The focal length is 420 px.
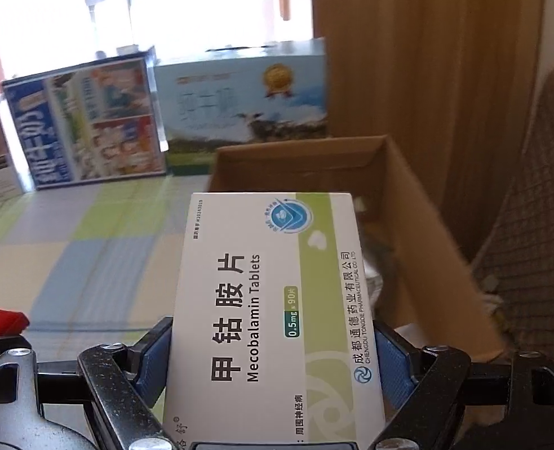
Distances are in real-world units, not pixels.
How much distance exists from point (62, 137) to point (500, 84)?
867mm

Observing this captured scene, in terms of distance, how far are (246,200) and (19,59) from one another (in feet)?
5.93

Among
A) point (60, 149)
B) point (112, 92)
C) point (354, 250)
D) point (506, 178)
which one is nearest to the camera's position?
point (354, 250)

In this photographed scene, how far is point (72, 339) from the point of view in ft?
1.42

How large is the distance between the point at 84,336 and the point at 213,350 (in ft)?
1.26

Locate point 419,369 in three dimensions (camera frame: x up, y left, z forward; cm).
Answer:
(-3.5, -3.5, 9.4)

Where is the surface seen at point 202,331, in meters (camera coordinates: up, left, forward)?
(-0.032, 0.023, 0.124)

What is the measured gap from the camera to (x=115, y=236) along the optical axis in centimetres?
59.1

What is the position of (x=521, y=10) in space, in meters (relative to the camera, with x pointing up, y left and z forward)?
(0.437, -0.498, 0.675)

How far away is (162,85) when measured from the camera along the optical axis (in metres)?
0.62

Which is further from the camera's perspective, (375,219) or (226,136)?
(226,136)

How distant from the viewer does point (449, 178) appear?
2.939 feet

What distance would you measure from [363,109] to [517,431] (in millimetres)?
790

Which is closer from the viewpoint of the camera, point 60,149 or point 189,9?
point 60,149

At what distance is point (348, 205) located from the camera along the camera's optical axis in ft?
0.51

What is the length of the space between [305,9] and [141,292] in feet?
1.93

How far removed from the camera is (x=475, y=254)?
1.03 meters

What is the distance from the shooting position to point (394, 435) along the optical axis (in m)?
0.06

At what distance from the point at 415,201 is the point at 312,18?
1.458 ft

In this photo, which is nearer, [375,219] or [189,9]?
[375,219]

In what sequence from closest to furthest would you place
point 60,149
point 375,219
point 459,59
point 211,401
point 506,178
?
point 211,401, point 375,219, point 60,149, point 459,59, point 506,178

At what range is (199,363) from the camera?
0.12 meters

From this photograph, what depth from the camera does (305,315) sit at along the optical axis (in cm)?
12.7
